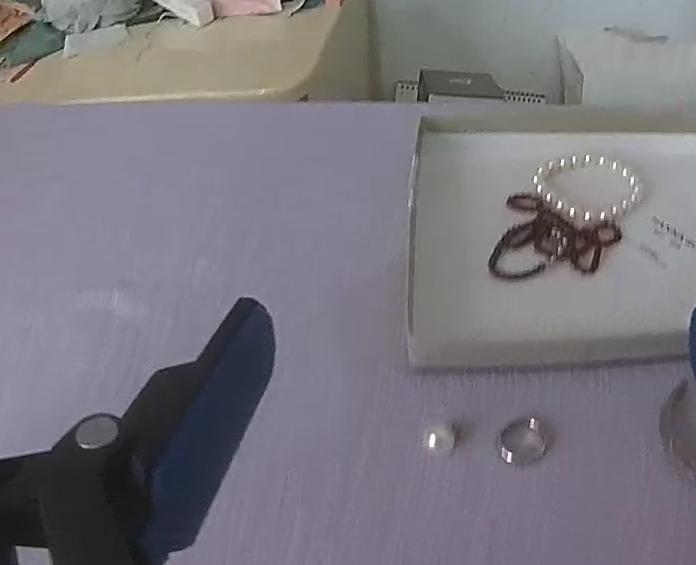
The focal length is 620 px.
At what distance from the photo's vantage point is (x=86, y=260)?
1.199 ft

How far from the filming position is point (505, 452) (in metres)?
0.252

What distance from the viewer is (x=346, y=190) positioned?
391 millimetres

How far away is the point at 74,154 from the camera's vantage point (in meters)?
0.454

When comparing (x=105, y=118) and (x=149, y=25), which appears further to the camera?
(x=149, y=25)

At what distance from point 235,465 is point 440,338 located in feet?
0.356

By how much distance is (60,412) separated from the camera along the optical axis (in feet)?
0.947

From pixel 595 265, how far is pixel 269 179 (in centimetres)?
21.6

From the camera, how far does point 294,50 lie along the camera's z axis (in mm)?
570

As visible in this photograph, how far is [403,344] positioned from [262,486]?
100mm

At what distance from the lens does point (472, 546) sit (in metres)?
0.227

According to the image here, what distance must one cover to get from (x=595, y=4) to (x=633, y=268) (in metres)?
0.685

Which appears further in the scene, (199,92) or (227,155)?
(199,92)

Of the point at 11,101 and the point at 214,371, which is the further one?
the point at 11,101

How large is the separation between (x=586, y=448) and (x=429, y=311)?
0.105m

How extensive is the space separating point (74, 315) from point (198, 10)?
1.398ft

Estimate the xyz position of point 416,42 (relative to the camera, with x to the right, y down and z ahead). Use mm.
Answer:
(102, -377, 914)

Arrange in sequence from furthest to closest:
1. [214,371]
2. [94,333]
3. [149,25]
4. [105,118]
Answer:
1. [149,25]
2. [105,118]
3. [94,333]
4. [214,371]

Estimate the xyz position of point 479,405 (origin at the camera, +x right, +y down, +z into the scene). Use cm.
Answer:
(5.7, 5.7, 27.2)

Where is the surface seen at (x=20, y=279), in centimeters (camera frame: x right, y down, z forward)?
(-21.3, 0.9, 35.9)

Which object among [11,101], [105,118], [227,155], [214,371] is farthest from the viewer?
[11,101]

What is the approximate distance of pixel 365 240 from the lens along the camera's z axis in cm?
35.7

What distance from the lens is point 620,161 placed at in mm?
375
